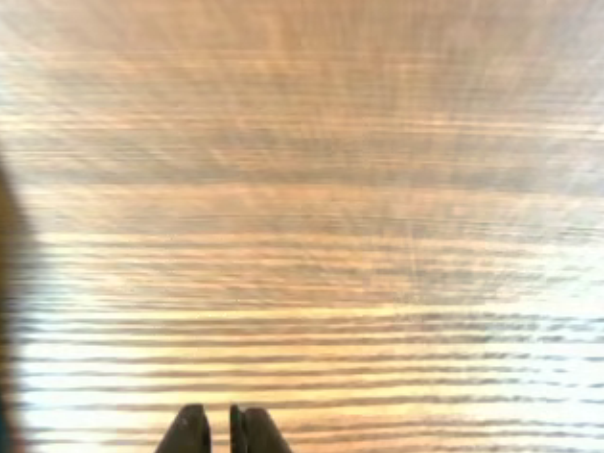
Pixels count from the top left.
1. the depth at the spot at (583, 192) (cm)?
16.7 cm.
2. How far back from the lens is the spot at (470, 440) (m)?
0.187 m.
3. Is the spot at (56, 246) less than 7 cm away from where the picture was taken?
No.
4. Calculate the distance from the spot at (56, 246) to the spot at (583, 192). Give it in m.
0.139 m.
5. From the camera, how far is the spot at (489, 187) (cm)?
16.5 cm.
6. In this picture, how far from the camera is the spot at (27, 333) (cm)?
17.0 cm.
